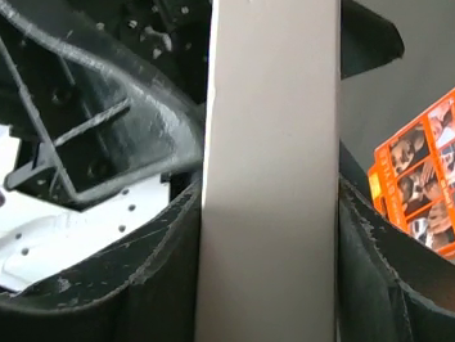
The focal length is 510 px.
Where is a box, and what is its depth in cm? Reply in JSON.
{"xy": [265, 311], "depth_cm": 11.1}
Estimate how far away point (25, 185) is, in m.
0.334
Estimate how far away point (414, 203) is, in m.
0.362
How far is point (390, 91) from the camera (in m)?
0.452
